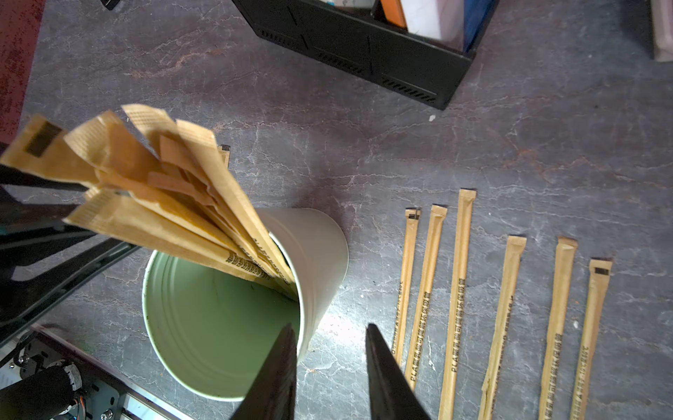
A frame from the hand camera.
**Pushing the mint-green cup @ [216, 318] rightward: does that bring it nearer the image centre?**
Yes.

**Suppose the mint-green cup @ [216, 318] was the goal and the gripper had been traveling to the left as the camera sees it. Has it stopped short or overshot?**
Stopped short.

